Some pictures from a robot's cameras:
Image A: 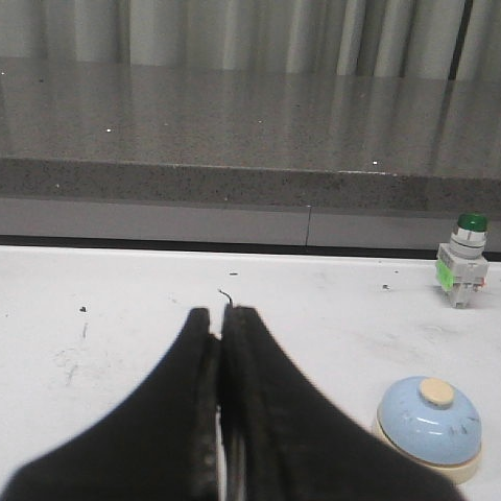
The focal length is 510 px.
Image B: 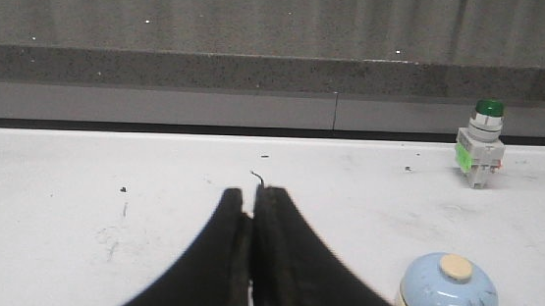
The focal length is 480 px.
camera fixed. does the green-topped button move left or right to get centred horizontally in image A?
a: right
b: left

b

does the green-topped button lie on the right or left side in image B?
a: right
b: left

a

